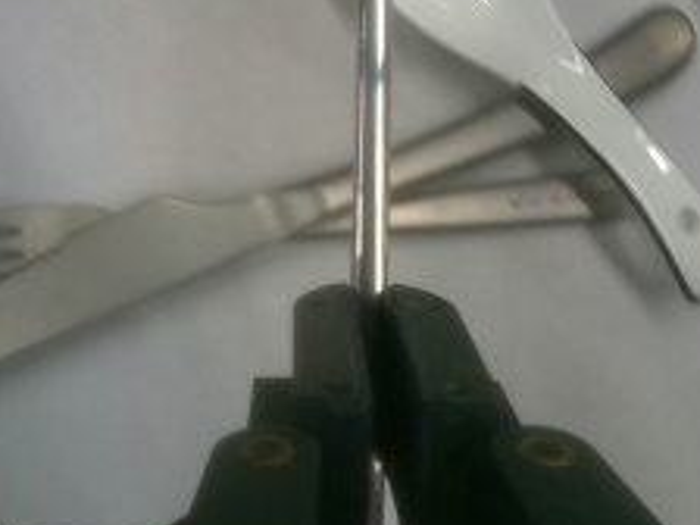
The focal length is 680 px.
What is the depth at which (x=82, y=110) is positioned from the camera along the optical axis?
0.543 ft

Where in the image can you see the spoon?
(551, 107)

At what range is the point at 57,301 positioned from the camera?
14.7cm

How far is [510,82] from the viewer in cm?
16.5

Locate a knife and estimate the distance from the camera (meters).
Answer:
[117,260], 0.150 meters

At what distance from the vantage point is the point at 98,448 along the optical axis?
6.34 inches

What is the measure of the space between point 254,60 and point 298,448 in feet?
0.419

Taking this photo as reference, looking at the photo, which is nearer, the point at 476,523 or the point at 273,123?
the point at 476,523

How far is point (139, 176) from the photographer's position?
0.545 ft

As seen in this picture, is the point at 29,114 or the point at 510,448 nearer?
the point at 510,448

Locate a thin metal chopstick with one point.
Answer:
[367, 107]

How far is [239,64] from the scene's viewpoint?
0.171 meters

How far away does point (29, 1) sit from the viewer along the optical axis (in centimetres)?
16.6

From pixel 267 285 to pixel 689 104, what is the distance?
120 millimetres

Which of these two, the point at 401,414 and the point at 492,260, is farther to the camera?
the point at 492,260

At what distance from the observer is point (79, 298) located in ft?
0.486

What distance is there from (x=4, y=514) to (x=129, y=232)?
7.6 centimetres

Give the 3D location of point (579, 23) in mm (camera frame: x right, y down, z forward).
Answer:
(59, -62, 182)

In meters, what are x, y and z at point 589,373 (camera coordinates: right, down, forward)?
(0.061, 0.029, 0.177)
